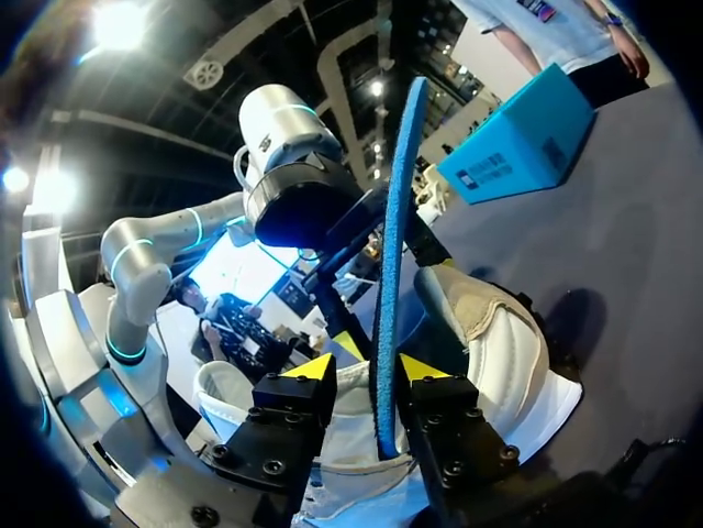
estimated depth of the point at (375, 158): 7.34 metres.
depth reading for the point at (555, 237): 0.20 metres.
the point at (312, 78) distance from viewpoint: 4.33 metres.
the point at (565, 265) depth value: 0.16 metres.
depth at the point at (199, 180): 4.22 metres.
measured depth of the point at (392, 229): 0.10 metres.
lens-to-point at (435, 109) distance: 5.96 metres.
